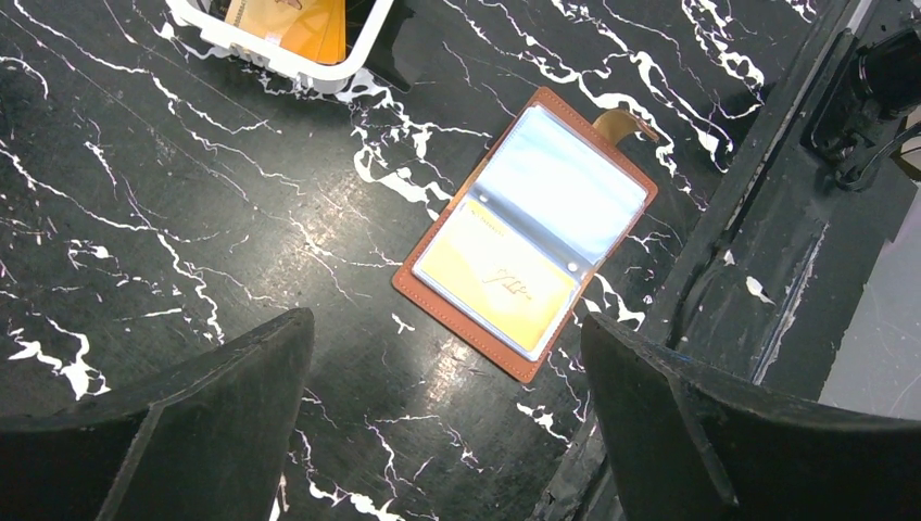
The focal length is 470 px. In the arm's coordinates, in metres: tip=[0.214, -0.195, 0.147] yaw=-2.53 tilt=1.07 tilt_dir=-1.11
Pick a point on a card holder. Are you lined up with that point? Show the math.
Card holder: pixel (545, 208)
Going straight down, the gripper lands at: (388, 332)
Gap right in the picture ≈ 0.094 m
Gap up in the picture ≈ 0.076 m
Picture right, in the arm's axes = (cos(yaw), sin(yaw)) = (cos(-2.53), sin(-2.53)) = (-0.819, -0.574)
Picture up, in the arm's axes = (-sin(yaw), cos(yaw)) = (0.574, -0.819)
Move = gap right * picture right + gap up * picture up = 0.094 * (-0.819, -0.574) + 0.076 * (0.574, -0.819) = (-0.033, -0.116) m
Goal = tip + move = (0.214, -0.195) + (-0.033, -0.116) = (0.181, -0.311) m
Length of the move = sqrt((-0.033)^2 + (-0.116)^2) = 0.121 m
Lined up (within 0.02 m)? 0.121 >= 0.02, so no
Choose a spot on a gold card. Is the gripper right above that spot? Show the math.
Gold card: pixel (481, 265)
Going straight down, the gripper lands at: (388, 332)
Gap right in the picture ≈ 0.053 m
Gap up in the picture ≈ 0.040 m
Picture right, in the arm's axes = (cos(yaw), sin(yaw)) = (cos(-2.53), sin(-2.53)) = (-0.819, -0.574)
Picture up, in the arm's axes = (-sin(yaw), cos(yaw)) = (0.574, -0.819)
Move = gap right * picture right + gap up * picture up = 0.053 * (-0.819, -0.574) + 0.040 * (0.574, -0.819) = (-0.020, -0.063) m
Goal = tip + move = (0.214, -0.195) + (-0.020, -0.063) = (0.194, -0.258) m
Length of the move = sqrt((-0.020)^2 + (-0.063)^2) = 0.066 m
Lined up (within 0.02 m)? 0.066 >= 0.02, so no
